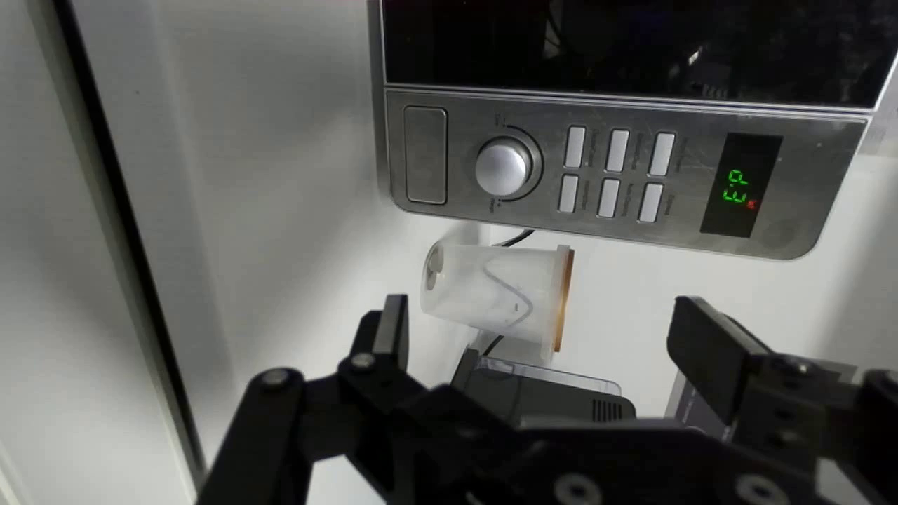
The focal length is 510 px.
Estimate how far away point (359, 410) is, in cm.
11.1
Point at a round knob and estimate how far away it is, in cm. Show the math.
Position in the image: (503, 167)
Edge pixels: (497, 196), (511, 138)
Span in pixels = √((511 - 497)² + (196 - 138)²) = 60 px
Physical span ≈ 3.2 cm
Depth = focal length × physical span / span in pixels = 510 × 3.2 / 60 = 27.2 cm
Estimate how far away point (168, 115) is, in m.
0.177
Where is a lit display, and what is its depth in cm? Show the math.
Position in the image: (740, 186)
Edge pixels: (726, 235), (755, 134)
Span in pixels = √((755 - 726)² + (235 - 134)²) = 105 px
Physical span ≈ 5.1 cm
Depth = focal length × physical span / span in pixels = 510 × 5.1 / 105 = 24.8 cm
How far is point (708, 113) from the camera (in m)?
0.241
